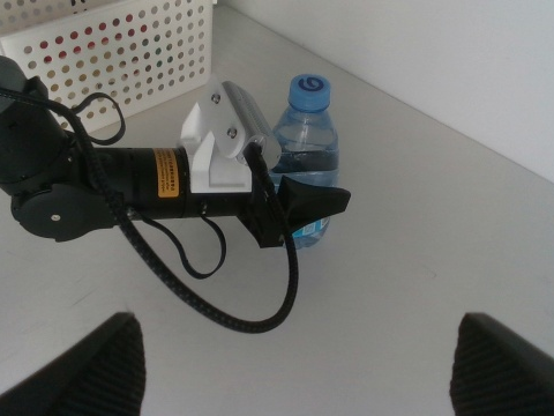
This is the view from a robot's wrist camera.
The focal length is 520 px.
[request] how far r the fingers from the bottle at pixel (x=308, y=136)
[reply] Approx. 305 mm
